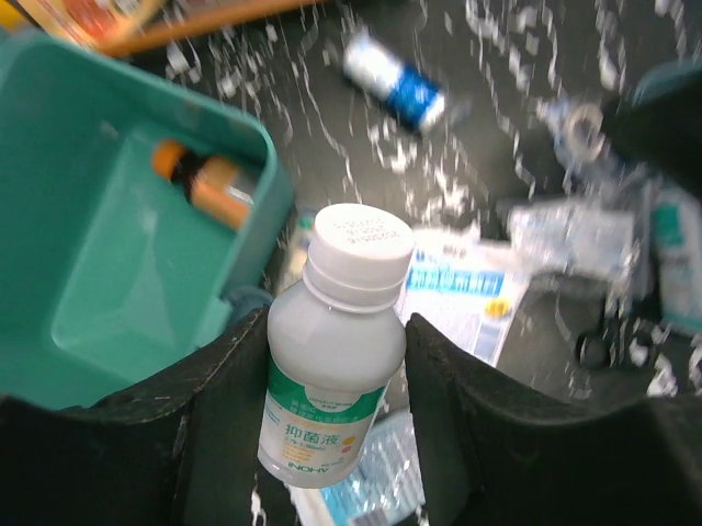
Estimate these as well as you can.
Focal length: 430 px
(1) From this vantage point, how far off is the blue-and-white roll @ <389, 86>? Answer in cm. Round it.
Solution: about 32 centimetres
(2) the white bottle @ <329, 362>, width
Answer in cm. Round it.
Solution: about 4 centimetres
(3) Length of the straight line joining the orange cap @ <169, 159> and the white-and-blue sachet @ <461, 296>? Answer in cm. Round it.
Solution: about 24 centimetres
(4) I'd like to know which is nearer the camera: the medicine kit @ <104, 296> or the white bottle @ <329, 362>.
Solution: the white bottle
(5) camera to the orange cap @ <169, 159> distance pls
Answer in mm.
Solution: about 310 millimetres
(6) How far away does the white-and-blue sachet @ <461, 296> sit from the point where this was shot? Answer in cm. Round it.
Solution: about 33 centimetres
